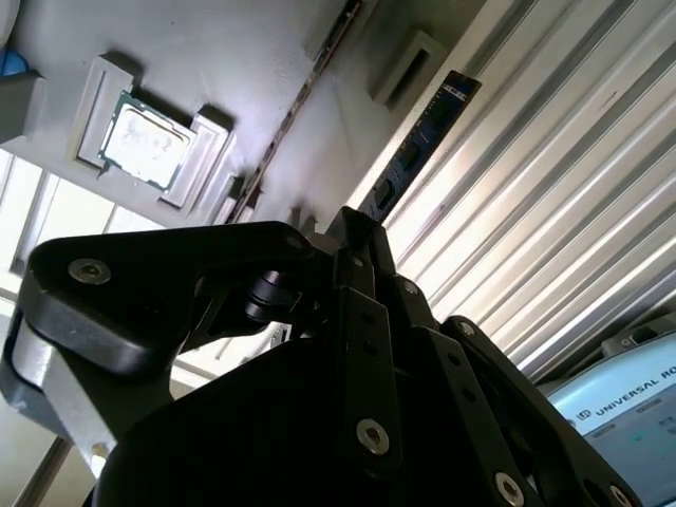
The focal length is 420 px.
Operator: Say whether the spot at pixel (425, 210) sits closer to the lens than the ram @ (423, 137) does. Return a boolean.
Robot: false
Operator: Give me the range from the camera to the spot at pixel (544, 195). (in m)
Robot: 0.245 metres
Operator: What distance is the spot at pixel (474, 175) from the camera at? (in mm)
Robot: 236 millimetres
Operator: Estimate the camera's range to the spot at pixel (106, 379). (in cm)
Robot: 6.9 centimetres
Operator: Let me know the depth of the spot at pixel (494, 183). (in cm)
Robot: 23.9 centimetres
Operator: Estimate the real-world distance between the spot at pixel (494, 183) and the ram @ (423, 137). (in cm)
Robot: 11.6 centimetres
